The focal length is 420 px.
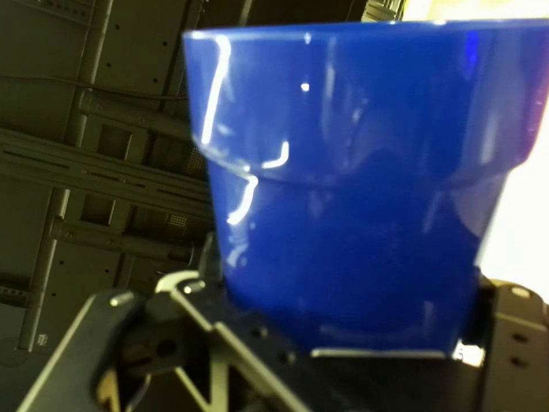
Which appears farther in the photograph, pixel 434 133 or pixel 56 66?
pixel 56 66

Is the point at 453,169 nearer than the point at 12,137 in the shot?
Yes

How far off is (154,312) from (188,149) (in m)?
0.795

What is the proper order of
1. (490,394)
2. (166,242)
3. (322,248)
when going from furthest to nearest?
(166,242)
(322,248)
(490,394)

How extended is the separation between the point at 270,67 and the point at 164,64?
816 millimetres

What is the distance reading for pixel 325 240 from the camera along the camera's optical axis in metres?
0.097

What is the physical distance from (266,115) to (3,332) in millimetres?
985

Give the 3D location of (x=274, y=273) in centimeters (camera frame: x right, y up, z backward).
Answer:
(0.0, -1.7, -10.7)

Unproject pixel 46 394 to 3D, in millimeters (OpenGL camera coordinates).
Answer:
(-43, -36, -77)

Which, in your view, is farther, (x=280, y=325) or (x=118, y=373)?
(x=280, y=325)

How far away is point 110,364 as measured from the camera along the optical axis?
3.41 inches

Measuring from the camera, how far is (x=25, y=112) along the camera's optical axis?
30.37 inches

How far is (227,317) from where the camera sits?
0.097 m

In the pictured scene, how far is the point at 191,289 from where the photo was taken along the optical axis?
11.4cm

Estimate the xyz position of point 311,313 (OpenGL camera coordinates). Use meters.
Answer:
(0.009, -0.028, -0.109)

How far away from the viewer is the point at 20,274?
82.9cm

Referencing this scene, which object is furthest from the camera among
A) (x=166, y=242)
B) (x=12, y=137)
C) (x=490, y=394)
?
(x=166, y=242)

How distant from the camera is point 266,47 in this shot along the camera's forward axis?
0.256 feet

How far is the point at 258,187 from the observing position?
0.097m

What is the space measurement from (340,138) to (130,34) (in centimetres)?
83.4

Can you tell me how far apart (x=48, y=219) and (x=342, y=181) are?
871 millimetres

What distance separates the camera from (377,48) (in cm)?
7.3
